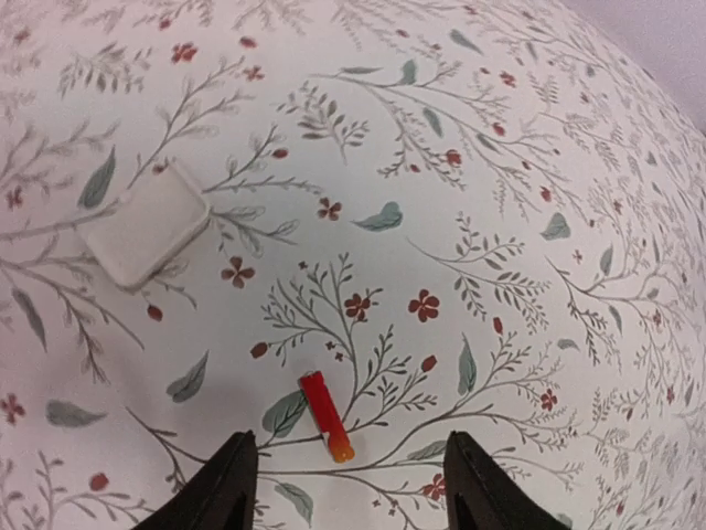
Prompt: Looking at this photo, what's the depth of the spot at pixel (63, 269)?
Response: Close to 5.5 inches.

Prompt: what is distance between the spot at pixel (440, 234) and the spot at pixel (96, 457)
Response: Roughly 8.1 inches.

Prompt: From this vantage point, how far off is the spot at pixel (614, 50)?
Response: Maybe 14.4 inches.

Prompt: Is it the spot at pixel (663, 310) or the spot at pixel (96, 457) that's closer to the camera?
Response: That would be the spot at pixel (96, 457).

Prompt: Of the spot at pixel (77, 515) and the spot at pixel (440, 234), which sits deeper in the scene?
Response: Looks like the spot at pixel (440, 234).

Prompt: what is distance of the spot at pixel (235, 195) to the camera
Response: It's 6.8 inches away.

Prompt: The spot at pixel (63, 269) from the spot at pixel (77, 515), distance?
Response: They're about 4.6 inches apart.

